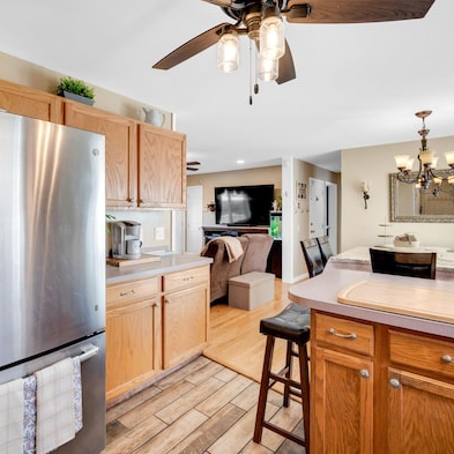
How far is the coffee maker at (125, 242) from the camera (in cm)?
242.6
